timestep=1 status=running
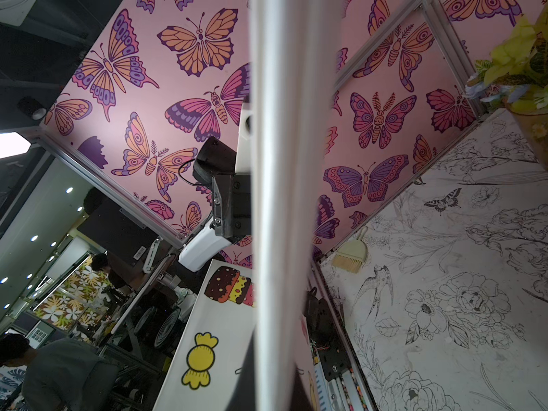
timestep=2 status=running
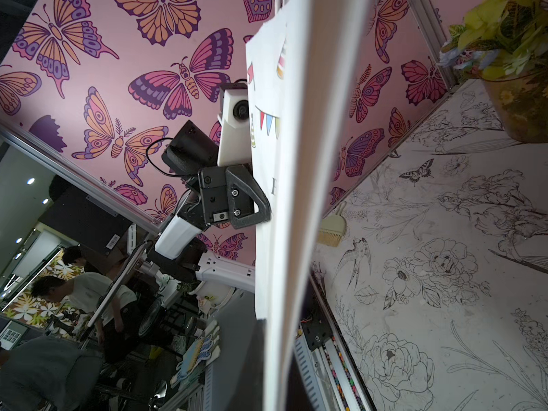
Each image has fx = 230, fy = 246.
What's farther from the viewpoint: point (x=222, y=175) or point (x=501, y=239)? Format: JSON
{"result": "point (x=501, y=239)"}

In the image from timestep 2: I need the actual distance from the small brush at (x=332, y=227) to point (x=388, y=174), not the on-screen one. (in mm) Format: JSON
{"result_mm": 231}

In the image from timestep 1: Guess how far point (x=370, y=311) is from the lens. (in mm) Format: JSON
{"result_mm": 592}

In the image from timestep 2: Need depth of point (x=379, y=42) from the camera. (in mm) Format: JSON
{"result_mm": 691}

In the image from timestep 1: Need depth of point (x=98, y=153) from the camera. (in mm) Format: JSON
{"result_mm": 713}

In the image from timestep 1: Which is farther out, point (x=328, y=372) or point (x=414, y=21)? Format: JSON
{"result": "point (x=414, y=21)"}

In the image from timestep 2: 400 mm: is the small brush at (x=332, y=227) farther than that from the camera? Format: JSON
{"result": true}

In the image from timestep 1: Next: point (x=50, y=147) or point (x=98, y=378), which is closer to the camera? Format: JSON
{"result": "point (x=50, y=147)"}

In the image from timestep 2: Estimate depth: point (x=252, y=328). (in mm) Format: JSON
{"result_mm": 764}

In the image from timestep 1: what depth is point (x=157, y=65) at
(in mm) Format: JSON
{"result_mm": 647}

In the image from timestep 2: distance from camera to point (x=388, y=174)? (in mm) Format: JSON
{"result_mm": 721}

